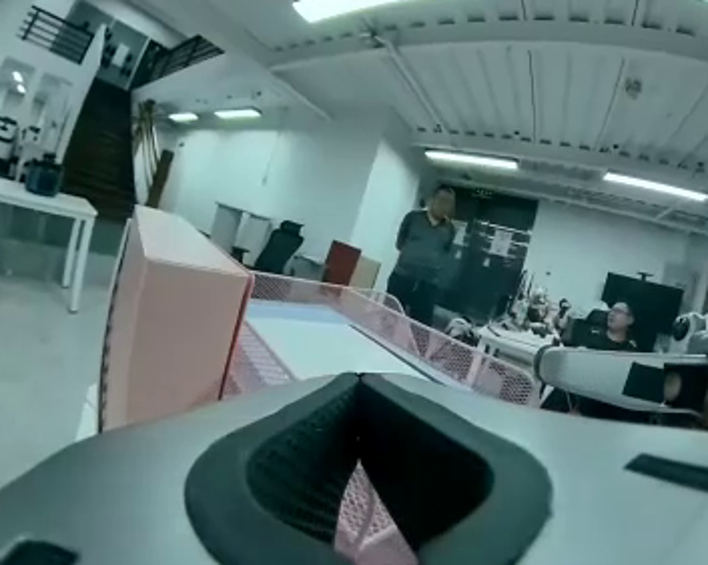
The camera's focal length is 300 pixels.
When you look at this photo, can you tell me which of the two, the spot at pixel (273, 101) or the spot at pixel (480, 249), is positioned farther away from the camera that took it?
the spot at pixel (480, 249)
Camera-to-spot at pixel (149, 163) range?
413 cm
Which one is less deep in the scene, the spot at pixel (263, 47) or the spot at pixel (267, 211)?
the spot at pixel (263, 47)
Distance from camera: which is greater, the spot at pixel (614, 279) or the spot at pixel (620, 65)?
the spot at pixel (614, 279)
